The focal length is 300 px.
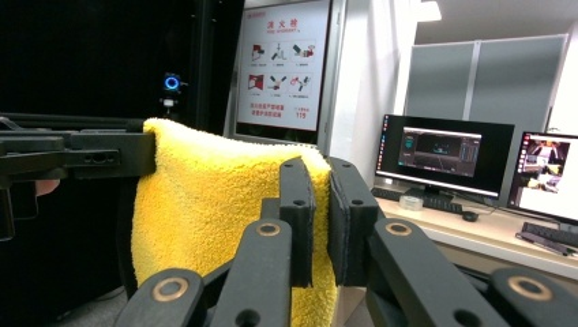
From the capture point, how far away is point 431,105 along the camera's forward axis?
5.677 ft

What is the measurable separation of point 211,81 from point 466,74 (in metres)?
1.364

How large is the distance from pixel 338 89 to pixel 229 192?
1.313 m

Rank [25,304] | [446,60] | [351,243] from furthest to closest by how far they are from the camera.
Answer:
[446,60] → [25,304] → [351,243]

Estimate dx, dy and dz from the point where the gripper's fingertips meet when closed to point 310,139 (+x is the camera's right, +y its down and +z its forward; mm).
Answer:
(96, -121, 1329)

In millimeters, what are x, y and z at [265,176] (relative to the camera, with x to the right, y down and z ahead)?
(-10, 6, 125)

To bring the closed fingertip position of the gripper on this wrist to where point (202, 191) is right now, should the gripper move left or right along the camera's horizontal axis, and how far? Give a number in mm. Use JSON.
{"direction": "left", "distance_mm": 51}

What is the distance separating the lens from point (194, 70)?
4.668 feet

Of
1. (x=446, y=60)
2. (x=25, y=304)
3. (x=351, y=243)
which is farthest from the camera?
(x=446, y=60)

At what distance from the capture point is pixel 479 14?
1550mm

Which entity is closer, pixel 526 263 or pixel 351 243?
pixel 351 243

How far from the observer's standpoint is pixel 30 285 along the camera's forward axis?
1248 mm

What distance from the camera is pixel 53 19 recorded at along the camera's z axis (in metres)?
1.034

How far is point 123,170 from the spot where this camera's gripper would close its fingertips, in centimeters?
11.1

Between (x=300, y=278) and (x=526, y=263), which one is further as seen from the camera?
(x=526, y=263)

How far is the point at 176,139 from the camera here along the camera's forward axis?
0.164 m

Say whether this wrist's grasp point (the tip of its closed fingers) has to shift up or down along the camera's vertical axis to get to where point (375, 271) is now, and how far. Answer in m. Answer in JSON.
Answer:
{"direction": "down", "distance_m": 0.021}

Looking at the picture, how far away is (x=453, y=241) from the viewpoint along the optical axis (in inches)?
44.62

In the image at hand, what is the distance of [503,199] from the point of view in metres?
1.371

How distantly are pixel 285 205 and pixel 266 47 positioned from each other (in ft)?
5.179

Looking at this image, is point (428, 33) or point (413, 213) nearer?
point (413, 213)

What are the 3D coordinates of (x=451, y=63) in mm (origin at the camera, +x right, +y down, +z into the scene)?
(914, -559, 1647)

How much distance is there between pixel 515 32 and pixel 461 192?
0.850 meters

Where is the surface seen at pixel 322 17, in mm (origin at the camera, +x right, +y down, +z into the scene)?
(155, -670, 1352)

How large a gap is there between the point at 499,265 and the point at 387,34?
1161 mm

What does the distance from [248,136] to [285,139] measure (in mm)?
244

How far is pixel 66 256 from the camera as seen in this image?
1.338 m
